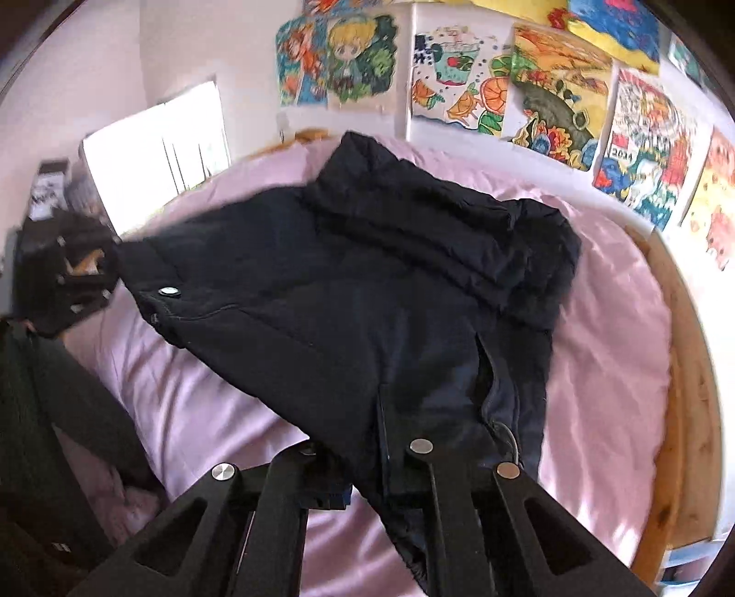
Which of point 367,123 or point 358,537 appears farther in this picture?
point 367,123

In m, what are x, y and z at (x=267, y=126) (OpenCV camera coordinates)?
(-0.404, -0.809, 0.931)

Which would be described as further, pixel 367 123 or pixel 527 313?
pixel 367 123

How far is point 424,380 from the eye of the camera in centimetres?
25.9

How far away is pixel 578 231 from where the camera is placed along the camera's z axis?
0.422 m

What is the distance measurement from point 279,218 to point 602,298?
52.0 centimetres

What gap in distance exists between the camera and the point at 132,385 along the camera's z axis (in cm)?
22.9

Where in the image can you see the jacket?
(368, 299)

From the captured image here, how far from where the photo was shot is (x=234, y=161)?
1204 millimetres

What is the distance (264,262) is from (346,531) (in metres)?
0.282

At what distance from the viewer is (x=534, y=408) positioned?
9.42 inches

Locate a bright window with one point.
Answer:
[156,147]

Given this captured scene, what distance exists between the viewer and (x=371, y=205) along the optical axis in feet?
1.362

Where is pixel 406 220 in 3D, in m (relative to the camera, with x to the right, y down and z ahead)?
(0.062, -0.143, 0.388)

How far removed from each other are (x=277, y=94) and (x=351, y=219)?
2.836 feet

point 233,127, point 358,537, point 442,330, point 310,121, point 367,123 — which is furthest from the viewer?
point 233,127

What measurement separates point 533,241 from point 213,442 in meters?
0.477

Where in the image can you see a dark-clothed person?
[46, 436]

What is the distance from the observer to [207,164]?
1.349m

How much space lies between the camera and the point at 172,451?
206 mm
